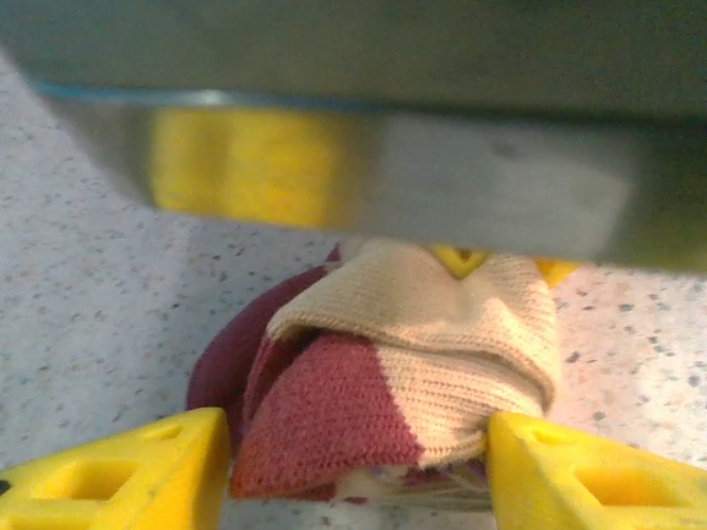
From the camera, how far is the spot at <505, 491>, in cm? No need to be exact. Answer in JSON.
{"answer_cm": 8}
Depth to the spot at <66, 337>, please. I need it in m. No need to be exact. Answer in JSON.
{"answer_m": 0.19}
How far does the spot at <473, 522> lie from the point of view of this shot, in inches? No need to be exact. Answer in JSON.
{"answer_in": 5}
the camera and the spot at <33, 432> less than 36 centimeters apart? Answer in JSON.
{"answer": true}
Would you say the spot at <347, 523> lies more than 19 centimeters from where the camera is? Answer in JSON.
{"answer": false}
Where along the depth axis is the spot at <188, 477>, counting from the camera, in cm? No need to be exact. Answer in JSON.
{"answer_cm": 7}
